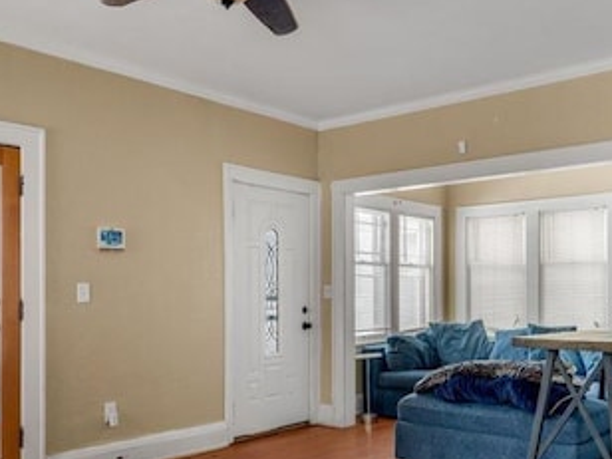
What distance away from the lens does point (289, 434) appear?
5464mm

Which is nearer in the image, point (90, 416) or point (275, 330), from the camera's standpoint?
point (90, 416)

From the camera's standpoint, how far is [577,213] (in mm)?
7055

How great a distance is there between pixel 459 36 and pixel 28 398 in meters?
3.42

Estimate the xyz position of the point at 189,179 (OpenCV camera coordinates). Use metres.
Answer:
(-0.85, -0.35, 5.05)

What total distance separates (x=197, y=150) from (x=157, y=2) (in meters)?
1.51

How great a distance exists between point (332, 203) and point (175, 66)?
1854 mm

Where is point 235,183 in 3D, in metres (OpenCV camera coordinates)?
(-0.55, -0.35, 5.37)

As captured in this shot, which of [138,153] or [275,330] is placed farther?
[275,330]

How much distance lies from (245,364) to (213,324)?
0.49 metres

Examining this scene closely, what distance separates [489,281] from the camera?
772cm

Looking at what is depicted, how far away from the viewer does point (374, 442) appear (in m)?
5.10

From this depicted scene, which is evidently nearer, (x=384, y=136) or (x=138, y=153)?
(x=138, y=153)

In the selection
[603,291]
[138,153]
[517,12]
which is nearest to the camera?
[517,12]

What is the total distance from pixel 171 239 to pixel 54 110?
3.70 feet

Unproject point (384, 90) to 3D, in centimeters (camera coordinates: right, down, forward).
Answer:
(62, -105, 516)

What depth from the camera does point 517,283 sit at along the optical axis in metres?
7.46

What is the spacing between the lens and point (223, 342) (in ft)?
16.8

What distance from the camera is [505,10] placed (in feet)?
12.2

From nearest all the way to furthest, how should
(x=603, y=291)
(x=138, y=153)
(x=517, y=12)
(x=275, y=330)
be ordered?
(x=517, y=12)
(x=138, y=153)
(x=275, y=330)
(x=603, y=291)

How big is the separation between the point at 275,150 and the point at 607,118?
2650 millimetres

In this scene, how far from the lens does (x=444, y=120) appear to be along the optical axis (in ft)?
17.3

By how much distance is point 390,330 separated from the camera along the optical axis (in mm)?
7321
